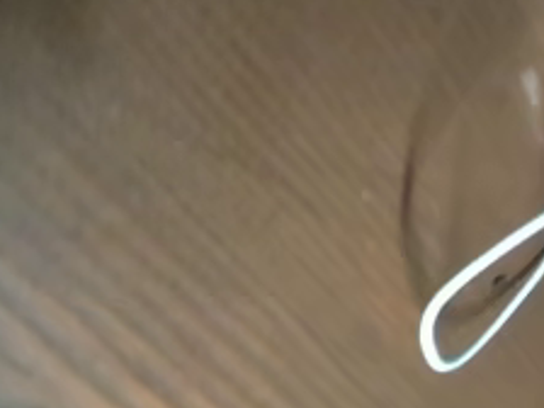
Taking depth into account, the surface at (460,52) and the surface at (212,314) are 0.103m apart.
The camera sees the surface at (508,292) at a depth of 0.269m.
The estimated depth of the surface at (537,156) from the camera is 0.256m.
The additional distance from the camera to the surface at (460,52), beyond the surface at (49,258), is 0.034m.
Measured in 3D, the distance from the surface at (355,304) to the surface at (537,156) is 0.077m.
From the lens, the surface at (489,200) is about 0.252m away.
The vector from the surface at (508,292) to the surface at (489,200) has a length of 0.038m.
